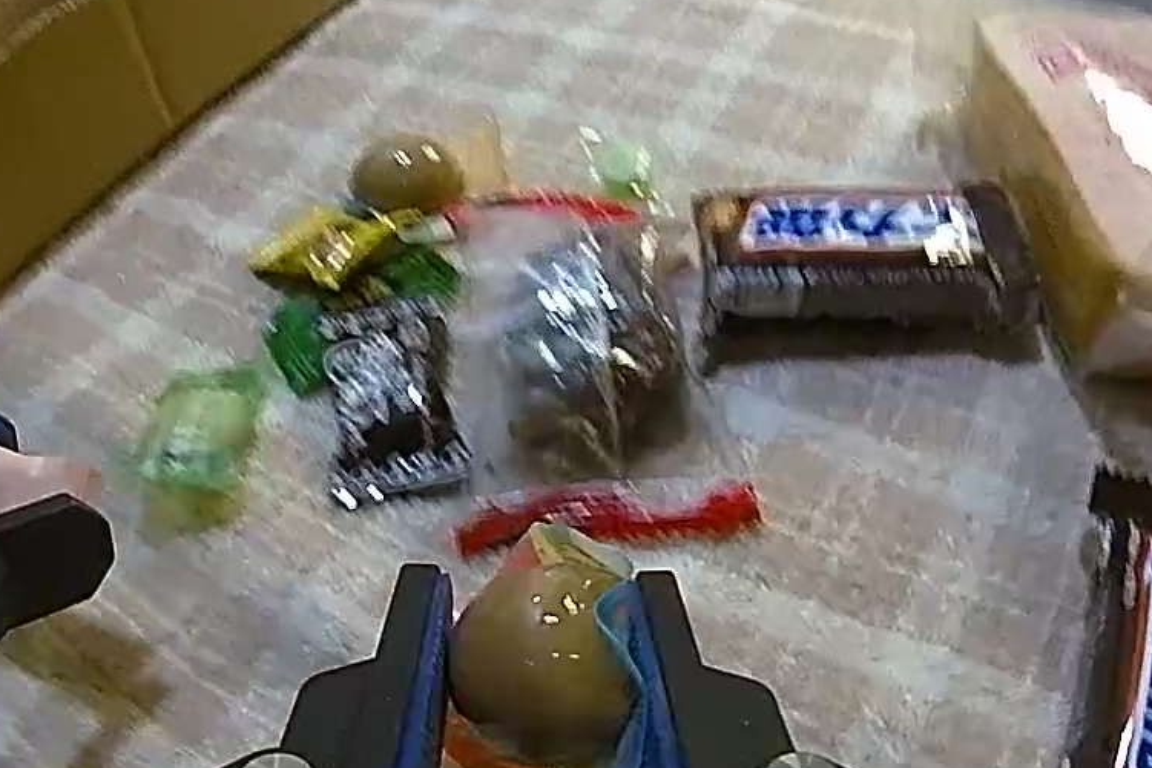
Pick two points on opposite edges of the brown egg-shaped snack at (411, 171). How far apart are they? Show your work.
True span ≈ 2.8 cm
Edge pixels: (353, 170), (462, 173)
Apparent span = √((462 − 353)² + (173 − 170)²) = 109 px
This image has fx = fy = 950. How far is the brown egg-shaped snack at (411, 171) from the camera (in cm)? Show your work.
Depth = focal length × true span ÷ apparent span = 950 × 2.8 ÷ 109 = 24.4 cm
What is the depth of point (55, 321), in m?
0.234
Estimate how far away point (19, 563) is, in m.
0.130
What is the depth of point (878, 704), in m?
0.142
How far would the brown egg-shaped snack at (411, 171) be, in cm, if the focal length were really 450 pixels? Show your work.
Depth = focal length × true span ÷ apparent span = 450 × 2.8 ÷ 109 = 11.6 cm
